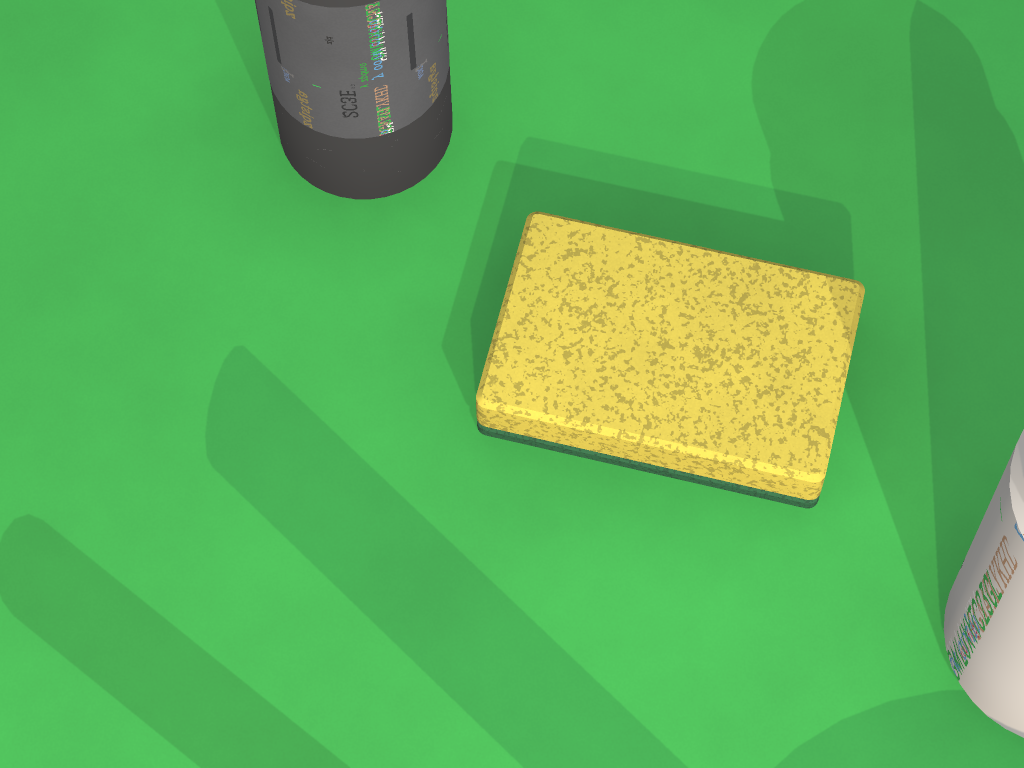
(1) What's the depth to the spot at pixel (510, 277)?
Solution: 78.3 cm
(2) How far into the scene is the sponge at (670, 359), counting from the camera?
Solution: 76.8 cm
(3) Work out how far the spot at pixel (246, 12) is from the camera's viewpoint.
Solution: 85.4 cm
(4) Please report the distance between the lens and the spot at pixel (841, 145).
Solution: 82.9 cm
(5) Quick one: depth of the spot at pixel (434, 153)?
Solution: 81.8 cm
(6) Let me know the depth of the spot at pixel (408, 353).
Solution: 79.6 cm
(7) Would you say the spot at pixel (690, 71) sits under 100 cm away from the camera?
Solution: Yes
